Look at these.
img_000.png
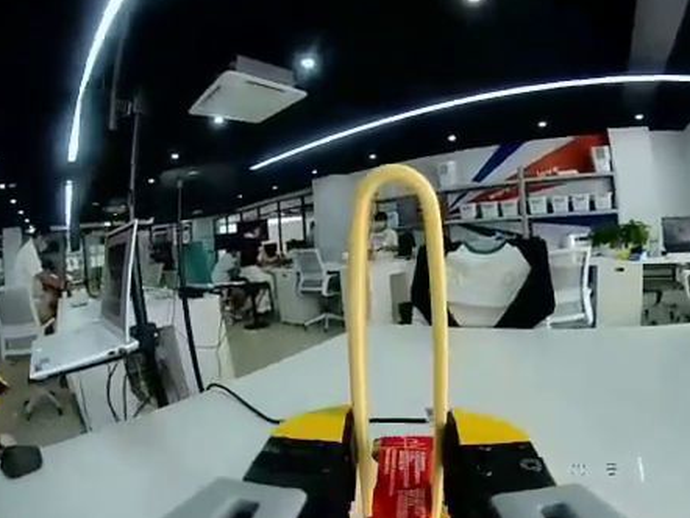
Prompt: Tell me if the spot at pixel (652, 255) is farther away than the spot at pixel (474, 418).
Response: Yes

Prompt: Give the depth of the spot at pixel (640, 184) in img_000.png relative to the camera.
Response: 3.00 metres

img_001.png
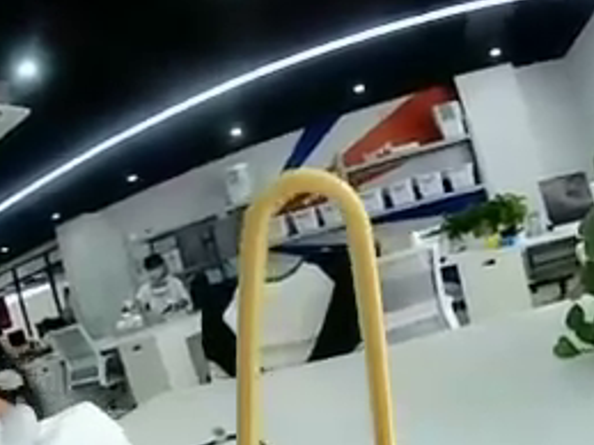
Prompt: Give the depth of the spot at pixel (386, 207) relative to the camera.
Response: 4.99 metres

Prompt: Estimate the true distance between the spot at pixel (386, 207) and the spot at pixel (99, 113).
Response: 2.99 metres

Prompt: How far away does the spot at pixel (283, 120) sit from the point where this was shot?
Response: 5.40 metres

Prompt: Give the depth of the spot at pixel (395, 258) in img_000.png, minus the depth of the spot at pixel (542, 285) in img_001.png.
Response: 1.12 metres

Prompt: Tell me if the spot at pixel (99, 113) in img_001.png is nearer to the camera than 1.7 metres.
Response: No

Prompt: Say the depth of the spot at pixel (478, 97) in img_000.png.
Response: 3.05 metres

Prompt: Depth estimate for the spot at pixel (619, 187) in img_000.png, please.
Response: 3.21 metres

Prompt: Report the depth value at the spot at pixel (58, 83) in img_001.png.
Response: 3.41 metres

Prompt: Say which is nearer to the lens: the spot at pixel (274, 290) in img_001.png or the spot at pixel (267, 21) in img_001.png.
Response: The spot at pixel (274, 290) in img_001.png

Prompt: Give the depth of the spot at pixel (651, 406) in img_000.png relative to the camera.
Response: 0.29 metres

